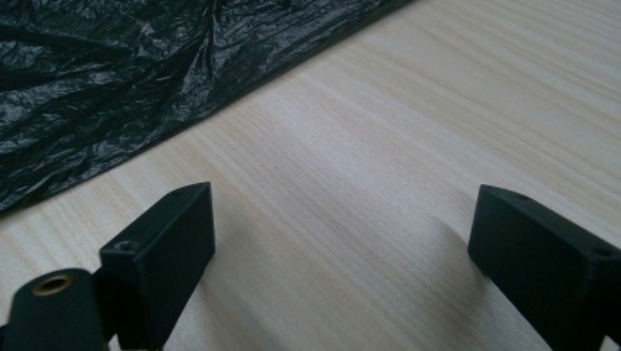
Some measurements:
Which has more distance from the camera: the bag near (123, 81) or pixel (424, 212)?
bag near (123, 81)

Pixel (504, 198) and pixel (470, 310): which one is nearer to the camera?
pixel (504, 198)

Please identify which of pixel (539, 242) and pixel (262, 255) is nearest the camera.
pixel (539, 242)

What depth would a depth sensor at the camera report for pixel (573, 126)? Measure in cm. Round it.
14

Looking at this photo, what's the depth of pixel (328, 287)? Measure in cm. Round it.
12

